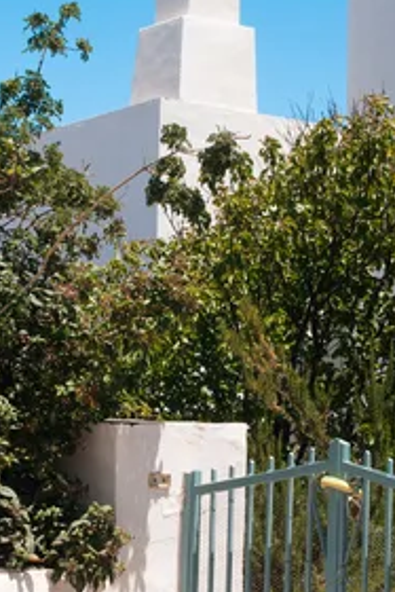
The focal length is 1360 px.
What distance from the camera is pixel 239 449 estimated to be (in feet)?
24.3

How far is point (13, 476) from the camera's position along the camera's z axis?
277 inches

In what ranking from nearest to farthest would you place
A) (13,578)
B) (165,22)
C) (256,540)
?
(13,578) → (256,540) → (165,22)

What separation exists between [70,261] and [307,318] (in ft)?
13.1

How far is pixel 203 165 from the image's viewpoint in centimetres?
1193

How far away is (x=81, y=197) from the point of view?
24.5 feet

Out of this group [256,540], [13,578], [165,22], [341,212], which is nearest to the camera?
[13,578]

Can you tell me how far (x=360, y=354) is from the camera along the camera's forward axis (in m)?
10.8

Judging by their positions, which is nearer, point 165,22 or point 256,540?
point 256,540

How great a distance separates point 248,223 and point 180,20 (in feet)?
19.6

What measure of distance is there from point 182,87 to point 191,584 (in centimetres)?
960

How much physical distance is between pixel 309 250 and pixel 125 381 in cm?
268

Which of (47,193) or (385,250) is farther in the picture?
(385,250)

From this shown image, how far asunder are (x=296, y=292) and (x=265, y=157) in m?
1.20

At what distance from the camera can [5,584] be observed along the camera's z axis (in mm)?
6527

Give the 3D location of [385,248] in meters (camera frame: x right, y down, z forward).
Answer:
(1.47, -0.37, 10.68)

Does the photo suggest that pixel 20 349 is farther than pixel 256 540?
No

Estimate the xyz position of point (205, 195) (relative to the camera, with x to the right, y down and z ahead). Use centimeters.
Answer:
(9, -105, 1423)

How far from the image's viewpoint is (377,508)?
9.15m

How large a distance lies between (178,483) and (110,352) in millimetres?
812

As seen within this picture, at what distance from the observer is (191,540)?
7130mm

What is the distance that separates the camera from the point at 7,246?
6987 mm

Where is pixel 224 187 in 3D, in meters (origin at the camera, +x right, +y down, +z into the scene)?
(0.23, -0.92, 11.46)
